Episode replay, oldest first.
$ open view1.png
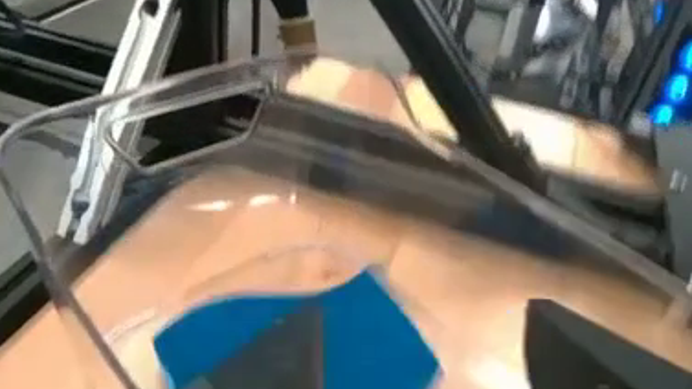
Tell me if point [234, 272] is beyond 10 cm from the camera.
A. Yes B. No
A.
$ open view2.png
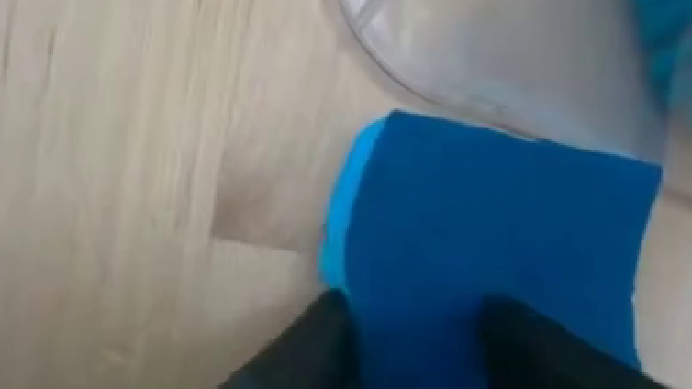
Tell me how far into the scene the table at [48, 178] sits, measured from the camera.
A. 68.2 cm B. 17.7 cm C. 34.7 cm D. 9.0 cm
D.
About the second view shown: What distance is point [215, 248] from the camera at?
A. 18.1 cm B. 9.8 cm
B.
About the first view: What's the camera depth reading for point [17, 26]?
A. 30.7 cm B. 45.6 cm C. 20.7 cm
B.
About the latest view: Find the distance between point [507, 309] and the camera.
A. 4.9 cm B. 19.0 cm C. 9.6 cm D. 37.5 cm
C.
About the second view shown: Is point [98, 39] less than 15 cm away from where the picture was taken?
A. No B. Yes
B.
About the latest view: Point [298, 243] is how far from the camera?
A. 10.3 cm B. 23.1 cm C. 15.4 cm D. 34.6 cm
A.
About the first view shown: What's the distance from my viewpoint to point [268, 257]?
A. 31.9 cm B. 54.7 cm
A.
